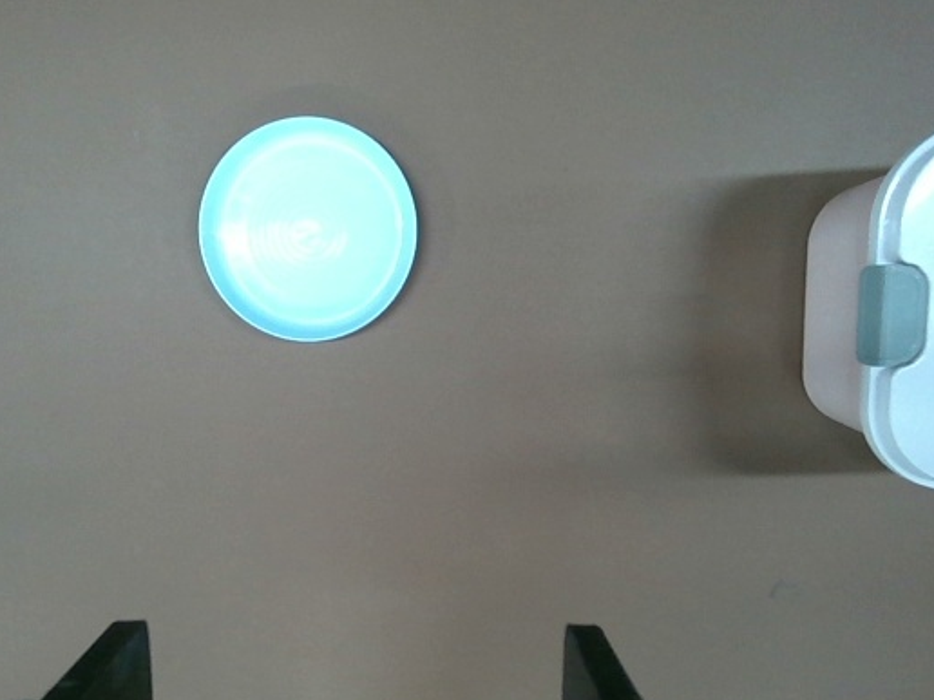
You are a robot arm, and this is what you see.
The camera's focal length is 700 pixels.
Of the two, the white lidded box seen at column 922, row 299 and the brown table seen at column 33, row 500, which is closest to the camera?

It looks like the white lidded box is nearer.

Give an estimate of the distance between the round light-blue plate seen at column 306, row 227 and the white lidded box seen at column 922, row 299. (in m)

Just about 0.448 m.

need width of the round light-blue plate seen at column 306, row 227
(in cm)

Probably around 18.6 cm.

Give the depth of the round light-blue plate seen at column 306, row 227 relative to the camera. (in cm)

Approximately 59.9 cm.

